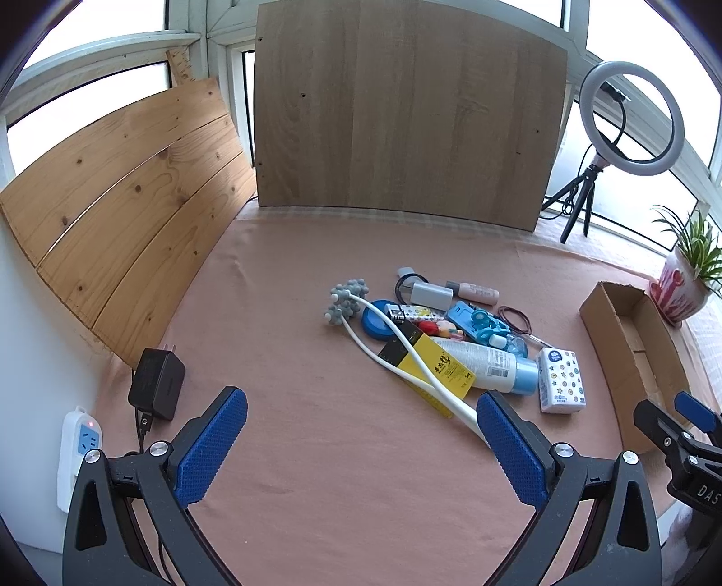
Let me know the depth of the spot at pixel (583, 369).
about 27.9 centimeters
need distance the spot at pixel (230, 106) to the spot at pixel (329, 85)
about 23.1 centimeters
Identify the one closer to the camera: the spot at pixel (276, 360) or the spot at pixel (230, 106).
the spot at pixel (276, 360)
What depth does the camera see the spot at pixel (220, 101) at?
about 36.5 centimeters
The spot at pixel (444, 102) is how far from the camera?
about 35.0 centimeters
